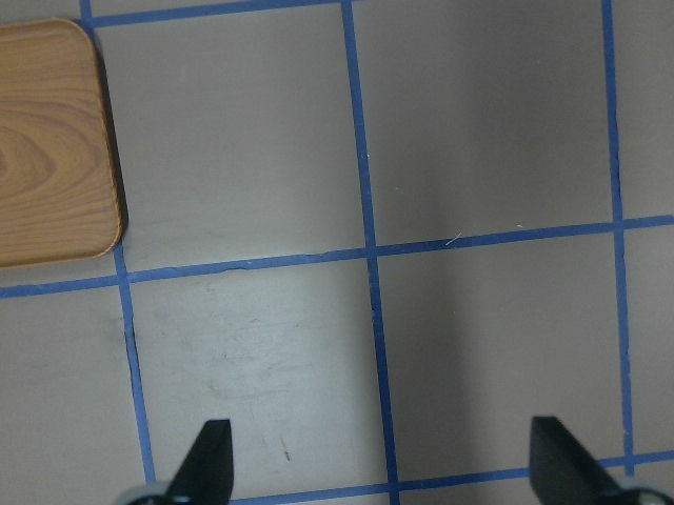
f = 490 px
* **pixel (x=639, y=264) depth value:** 476 millimetres
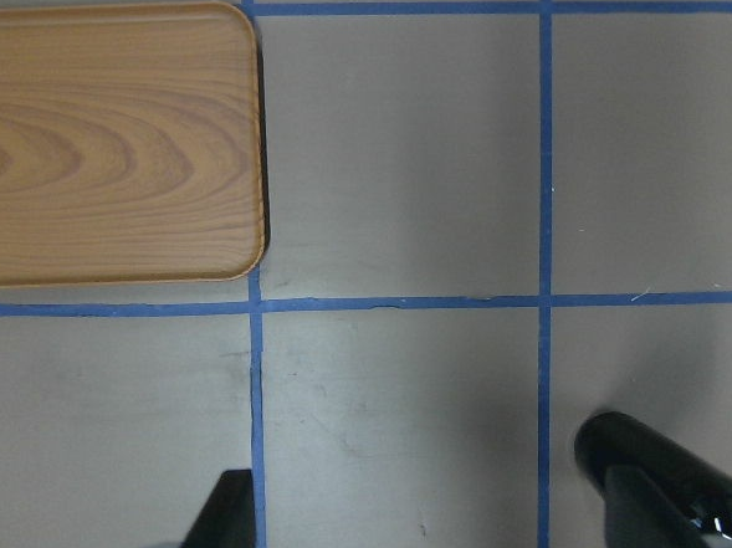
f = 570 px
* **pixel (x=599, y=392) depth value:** 483 millimetres
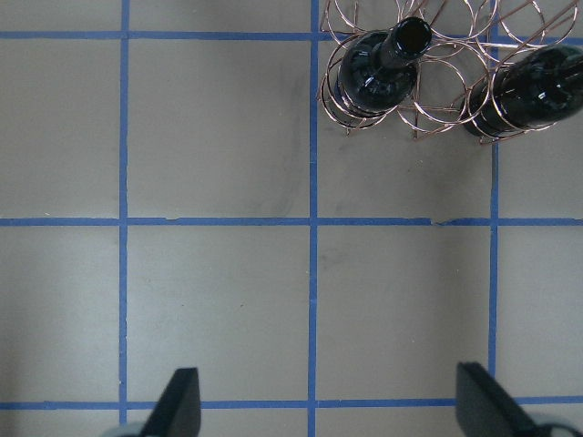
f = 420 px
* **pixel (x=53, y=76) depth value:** 531 millimetres
